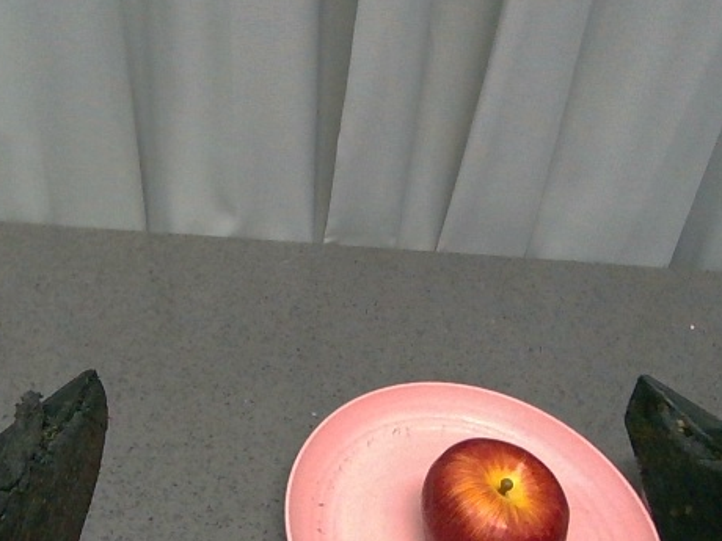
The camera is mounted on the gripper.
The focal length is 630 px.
Input: How far does the surface at x=652, y=337 lie from the point of view of this shot? Report lengths in inches. Digits only.
Output: 24.7
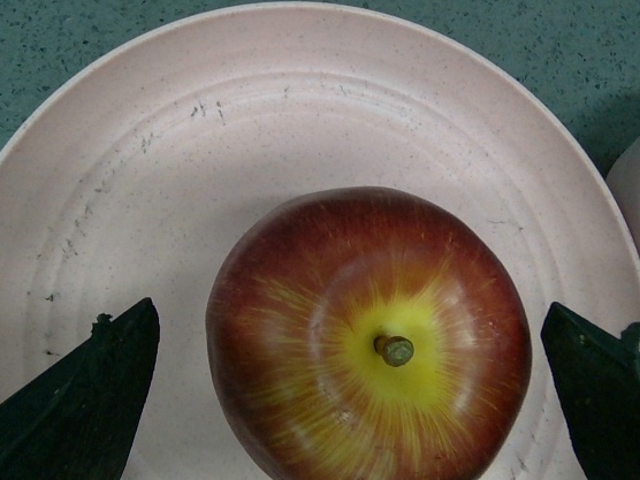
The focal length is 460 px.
Input: How far does the surface at x=540, y=38 lie from the point of view of this shot? Report lengths in inches. Digits only.
Output: 8.6
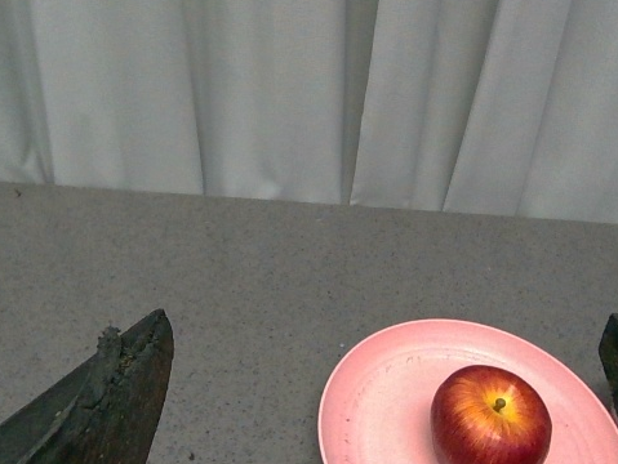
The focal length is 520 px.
Input: How far does the surface at x=519, y=454 lie from the point of view of this shot? Report lengths in inches. Digits only.
Output: 12.5
